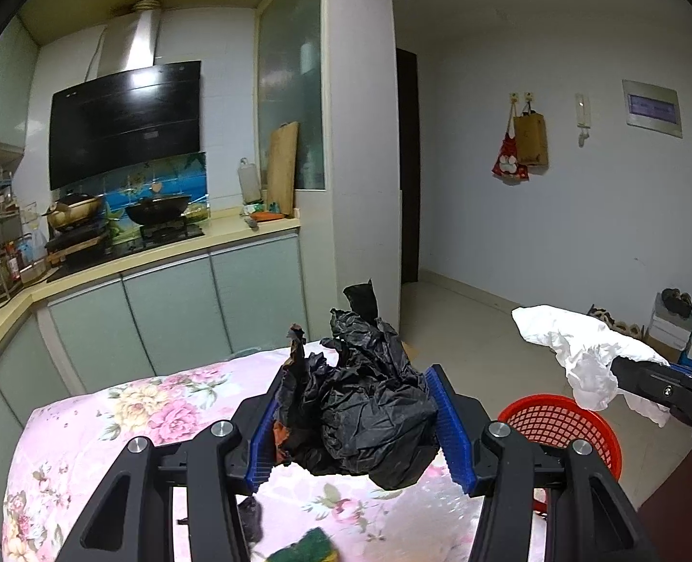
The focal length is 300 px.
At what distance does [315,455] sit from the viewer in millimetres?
87

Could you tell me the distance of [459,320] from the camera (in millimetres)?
1902

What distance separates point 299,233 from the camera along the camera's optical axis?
1.239 meters

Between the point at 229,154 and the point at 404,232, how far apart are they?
59.38 inches

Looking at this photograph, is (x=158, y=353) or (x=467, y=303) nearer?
(x=158, y=353)

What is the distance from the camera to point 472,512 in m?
0.199

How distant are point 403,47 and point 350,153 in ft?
5.964

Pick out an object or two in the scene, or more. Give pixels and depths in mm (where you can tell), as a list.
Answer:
- table (93, 427)
- black bag (358, 413): 79 mm

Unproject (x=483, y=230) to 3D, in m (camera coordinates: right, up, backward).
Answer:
(1.011, 0.383, -2.013)

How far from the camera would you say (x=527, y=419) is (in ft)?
1.173

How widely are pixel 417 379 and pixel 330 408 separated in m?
0.034

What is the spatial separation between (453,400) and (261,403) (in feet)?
0.201

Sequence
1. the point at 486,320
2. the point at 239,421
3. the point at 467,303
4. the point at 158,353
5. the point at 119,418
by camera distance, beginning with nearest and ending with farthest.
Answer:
1. the point at 239,421
2. the point at 119,418
3. the point at 158,353
4. the point at 486,320
5. the point at 467,303

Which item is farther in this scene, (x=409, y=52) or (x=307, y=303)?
(x=409, y=52)

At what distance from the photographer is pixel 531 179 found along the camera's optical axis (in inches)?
62.35

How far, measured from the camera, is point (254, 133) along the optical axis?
1.499 meters

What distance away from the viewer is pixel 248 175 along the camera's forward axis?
147.7 cm

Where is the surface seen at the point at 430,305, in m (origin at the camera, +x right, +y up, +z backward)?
(0.628, -0.179, -2.145)
